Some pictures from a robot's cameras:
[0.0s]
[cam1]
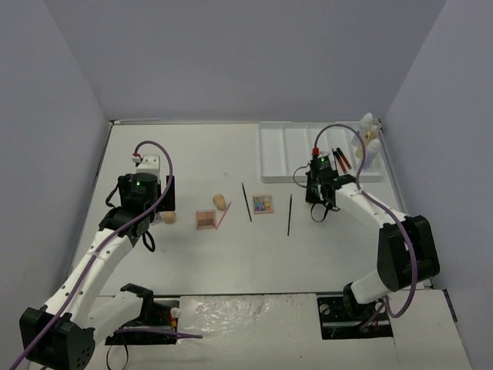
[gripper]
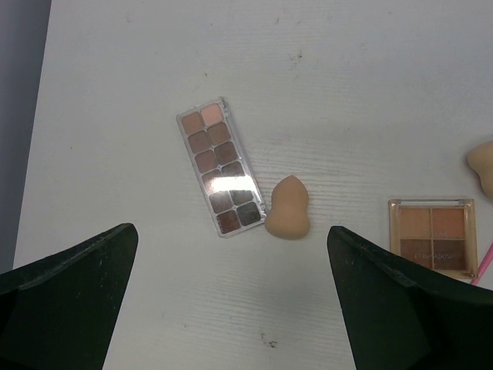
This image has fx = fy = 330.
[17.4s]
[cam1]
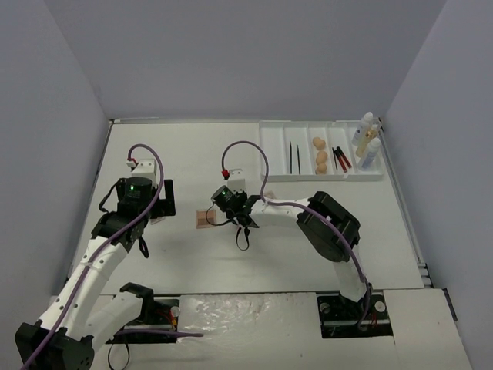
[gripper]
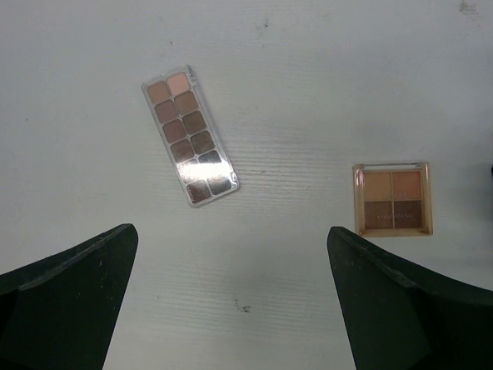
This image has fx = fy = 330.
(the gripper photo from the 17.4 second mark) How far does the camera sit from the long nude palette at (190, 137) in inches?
12.3 inches.
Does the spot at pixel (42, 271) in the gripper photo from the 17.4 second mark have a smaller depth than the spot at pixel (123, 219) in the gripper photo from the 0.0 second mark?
Yes.
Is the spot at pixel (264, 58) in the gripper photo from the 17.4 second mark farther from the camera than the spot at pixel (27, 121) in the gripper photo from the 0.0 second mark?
No.
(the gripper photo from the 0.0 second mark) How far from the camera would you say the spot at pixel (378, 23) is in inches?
12.2 inches.
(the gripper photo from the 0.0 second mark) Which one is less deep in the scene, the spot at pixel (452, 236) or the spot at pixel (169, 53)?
The spot at pixel (452, 236).
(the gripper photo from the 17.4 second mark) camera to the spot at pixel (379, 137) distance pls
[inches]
12.1 inches.
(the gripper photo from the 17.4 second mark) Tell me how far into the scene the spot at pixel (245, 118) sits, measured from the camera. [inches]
12.4 inches.
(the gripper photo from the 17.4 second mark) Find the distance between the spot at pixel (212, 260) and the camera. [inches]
12.0 inches.
